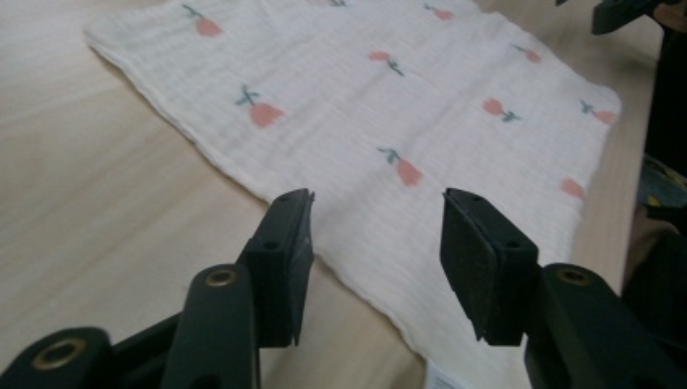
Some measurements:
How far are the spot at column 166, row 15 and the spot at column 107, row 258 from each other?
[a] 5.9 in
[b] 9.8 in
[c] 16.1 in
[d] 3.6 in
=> a
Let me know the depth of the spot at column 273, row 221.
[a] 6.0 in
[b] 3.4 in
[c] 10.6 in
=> b
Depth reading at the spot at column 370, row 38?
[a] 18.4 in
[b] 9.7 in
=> b
